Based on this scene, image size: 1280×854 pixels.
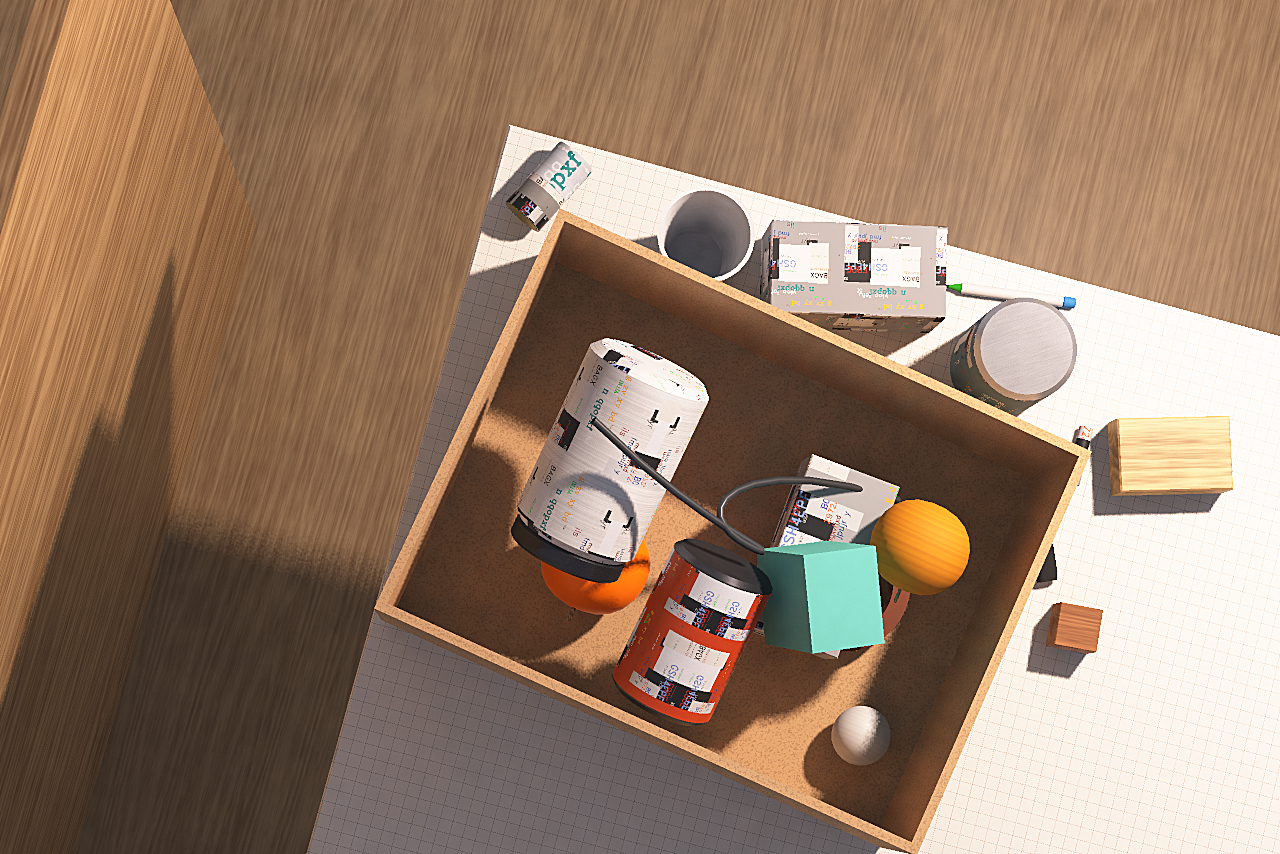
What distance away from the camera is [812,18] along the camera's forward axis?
10.048ft

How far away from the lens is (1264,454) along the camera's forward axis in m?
2.175

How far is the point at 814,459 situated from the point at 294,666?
1048 mm

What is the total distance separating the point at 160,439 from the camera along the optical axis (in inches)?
106.75

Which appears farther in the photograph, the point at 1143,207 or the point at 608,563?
the point at 1143,207

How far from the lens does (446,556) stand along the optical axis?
2.126 metres

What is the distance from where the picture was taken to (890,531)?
2.002m

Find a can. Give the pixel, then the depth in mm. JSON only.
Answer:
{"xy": [1015, 355], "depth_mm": 2060}

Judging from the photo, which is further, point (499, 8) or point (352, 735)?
point (499, 8)

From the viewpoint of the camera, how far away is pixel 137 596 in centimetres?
285.8

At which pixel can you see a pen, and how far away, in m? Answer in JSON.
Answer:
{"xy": [1012, 294], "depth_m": 2.168}

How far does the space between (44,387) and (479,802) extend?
431 millimetres

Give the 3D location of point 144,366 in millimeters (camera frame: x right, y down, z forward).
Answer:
(-421, -51, 2479)

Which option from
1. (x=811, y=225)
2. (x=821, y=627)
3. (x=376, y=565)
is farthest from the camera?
(x=376, y=565)

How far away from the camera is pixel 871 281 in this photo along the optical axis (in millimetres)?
2093

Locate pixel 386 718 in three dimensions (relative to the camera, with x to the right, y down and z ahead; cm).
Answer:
(-18.4, 21.1, 211.3)

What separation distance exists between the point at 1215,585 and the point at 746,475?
0.358m

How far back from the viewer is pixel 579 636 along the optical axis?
6.974 ft

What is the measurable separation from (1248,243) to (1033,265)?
0.230m
